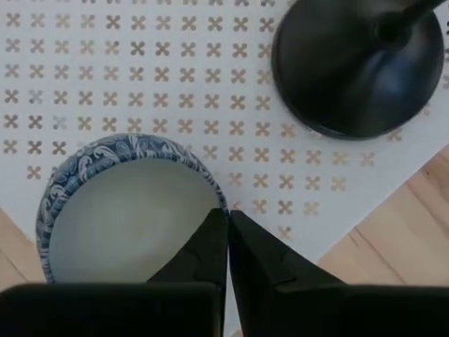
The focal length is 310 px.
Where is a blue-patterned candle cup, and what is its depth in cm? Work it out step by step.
Pixel: (133, 195)
Edges: (45, 273), (186, 151)
Size in pixels = sqrt((186 - 45)^2 + (273 - 151)^2) = 186 px
Actual size: about 6.5 cm
Distance from the camera = focal length * actual size / size in pixels = 310 * 6.5 / 186 = 10.8 cm
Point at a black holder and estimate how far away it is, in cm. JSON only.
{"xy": [357, 57], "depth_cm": 10.9}
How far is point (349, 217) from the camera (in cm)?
13.2
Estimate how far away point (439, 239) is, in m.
0.283
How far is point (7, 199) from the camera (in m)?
0.137
